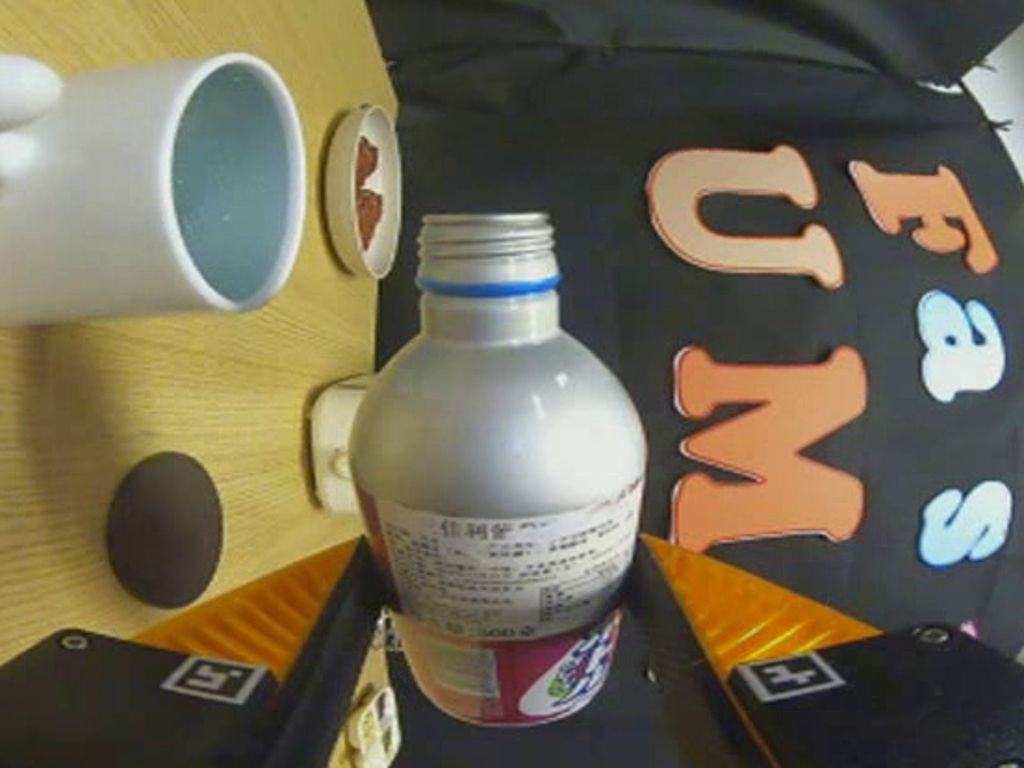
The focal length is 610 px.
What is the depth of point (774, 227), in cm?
82.1
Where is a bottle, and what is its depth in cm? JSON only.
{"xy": [498, 459], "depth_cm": 10.4}
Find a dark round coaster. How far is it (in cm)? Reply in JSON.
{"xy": [164, 527], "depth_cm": 25.7}
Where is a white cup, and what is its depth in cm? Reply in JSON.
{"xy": [101, 192], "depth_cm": 11.2}
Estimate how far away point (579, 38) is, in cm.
84.1
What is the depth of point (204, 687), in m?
0.07
